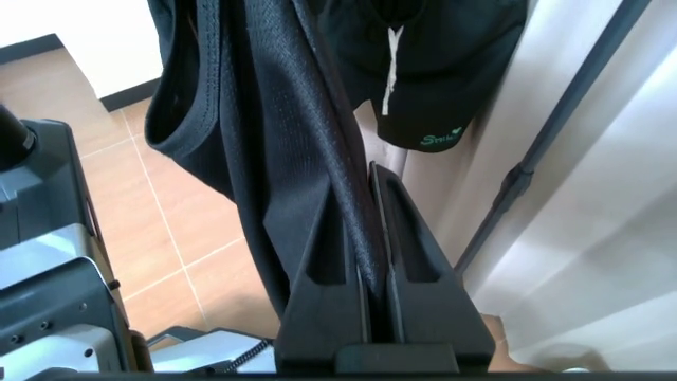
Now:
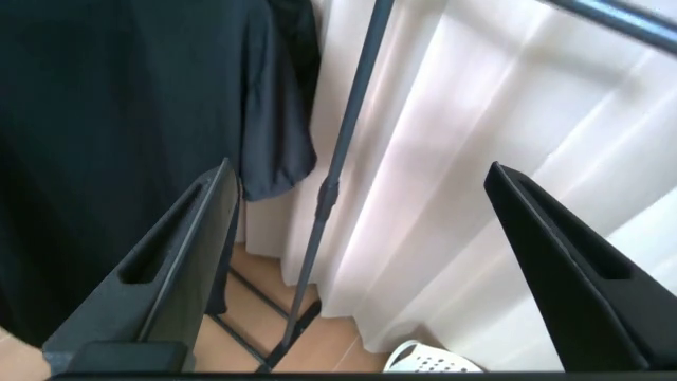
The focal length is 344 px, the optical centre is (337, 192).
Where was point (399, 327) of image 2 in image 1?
[563, 346]
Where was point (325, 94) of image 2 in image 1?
[522, 66]
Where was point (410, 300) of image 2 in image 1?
[588, 320]
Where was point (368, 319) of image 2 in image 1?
[521, 325]
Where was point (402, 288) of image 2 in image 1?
[577, 304]
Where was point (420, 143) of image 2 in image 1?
[654, 132]
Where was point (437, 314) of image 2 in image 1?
[622, 347]
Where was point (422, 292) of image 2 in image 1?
[608, 317]
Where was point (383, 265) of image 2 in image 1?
[554, 271]
